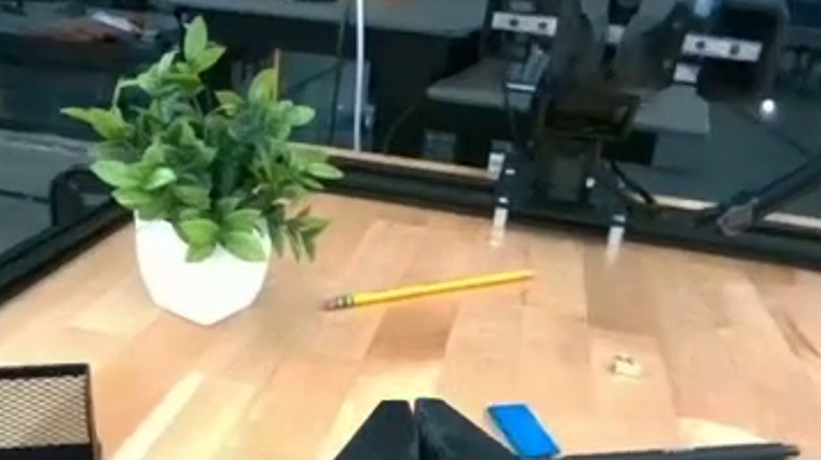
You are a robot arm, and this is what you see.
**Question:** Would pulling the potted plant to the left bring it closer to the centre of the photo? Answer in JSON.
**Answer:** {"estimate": "no"}

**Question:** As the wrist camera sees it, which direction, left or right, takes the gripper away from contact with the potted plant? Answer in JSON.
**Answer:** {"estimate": "right"}

